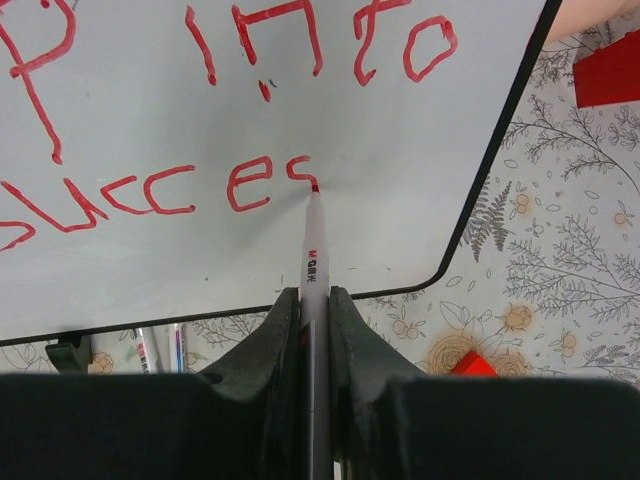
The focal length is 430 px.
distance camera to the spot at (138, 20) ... 12.7 cm
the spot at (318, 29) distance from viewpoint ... 13.8 cm
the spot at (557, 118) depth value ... 30.7 cm
